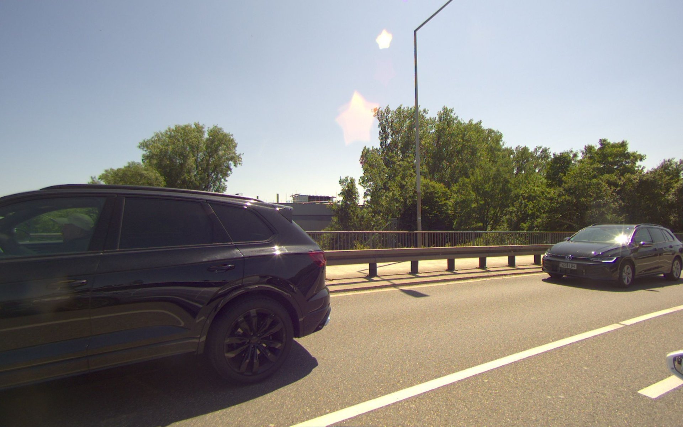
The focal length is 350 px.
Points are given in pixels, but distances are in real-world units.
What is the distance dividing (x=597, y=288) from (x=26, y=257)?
373 inches

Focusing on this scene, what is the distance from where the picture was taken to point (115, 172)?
76.4 meters

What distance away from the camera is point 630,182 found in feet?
86.8

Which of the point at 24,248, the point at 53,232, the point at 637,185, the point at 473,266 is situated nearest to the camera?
the point at 24,248

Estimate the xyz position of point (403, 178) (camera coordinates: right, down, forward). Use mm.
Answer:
(8446, -5110, 49362)

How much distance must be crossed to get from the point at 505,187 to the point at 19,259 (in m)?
47.1

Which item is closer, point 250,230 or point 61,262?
point 61,262

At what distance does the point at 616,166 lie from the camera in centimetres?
3172

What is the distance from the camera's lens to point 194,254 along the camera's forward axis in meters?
2.98

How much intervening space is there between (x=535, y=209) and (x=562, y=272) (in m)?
26.8

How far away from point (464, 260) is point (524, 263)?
1790mm

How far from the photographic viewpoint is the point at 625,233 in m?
9.55

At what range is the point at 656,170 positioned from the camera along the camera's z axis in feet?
83.2

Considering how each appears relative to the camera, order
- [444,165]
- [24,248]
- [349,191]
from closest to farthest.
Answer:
1. [24,248]
2. [349,191]
3. [444,165]

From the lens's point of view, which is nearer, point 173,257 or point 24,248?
point 24,248

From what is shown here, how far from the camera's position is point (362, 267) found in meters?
9.57

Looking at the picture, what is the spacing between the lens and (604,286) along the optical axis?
7.84 meters

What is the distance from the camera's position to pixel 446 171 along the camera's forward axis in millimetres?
72879

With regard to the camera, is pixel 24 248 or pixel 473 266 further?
pixel 473 266

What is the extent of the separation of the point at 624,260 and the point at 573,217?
21.8 metres

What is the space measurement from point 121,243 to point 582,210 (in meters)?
31.5

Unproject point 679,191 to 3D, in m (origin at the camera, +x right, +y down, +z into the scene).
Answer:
(23.85, -1.69, 24.93)

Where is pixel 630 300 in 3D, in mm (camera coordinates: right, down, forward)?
(5365, 1518, 6560)
